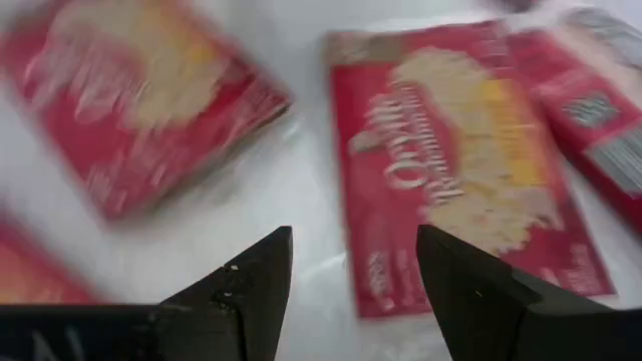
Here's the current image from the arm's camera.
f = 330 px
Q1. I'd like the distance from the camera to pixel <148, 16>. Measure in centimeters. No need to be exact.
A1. Somewhere near 20 centimeters.

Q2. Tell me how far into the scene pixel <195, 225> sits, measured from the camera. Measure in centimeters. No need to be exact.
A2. Approximately 15 centimeters.

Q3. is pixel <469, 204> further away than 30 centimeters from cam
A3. no

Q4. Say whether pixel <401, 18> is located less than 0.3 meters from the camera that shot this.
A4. yes

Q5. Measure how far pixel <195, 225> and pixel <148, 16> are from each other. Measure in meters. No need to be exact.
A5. Looks like 0.14 meters.

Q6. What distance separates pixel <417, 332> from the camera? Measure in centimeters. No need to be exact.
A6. Looks like 13 centimeters.

